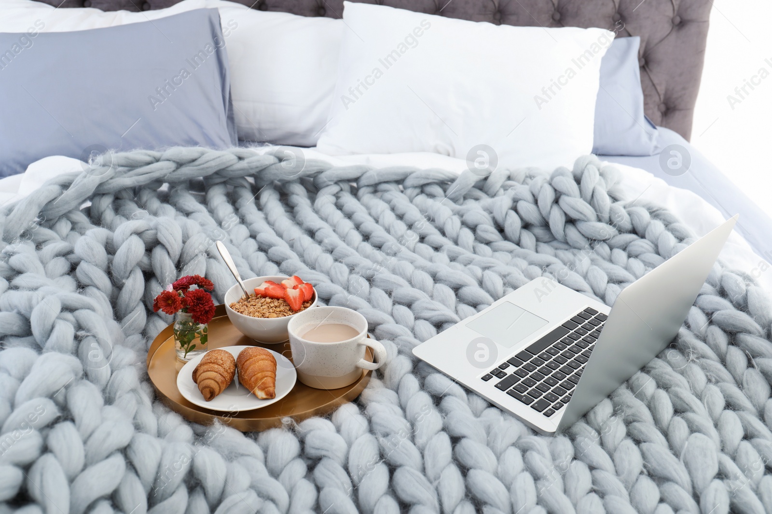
Depth estimate for the laptop, please.
0.927 m
Say the depth of the white plate.
0.800 m
Which has the larger distance to the camera, the laptop keyboard or the gold round tray?
the laptop keyboard
closer one? the gray pillow seen at (621, 104) / the white ceramic cup
the white ceramic cup
camera to the spot at pixel (705, 310) distance pls
0.951 m
Depth of the spot at pixel (153, 250) from the viewer?
0.969 m
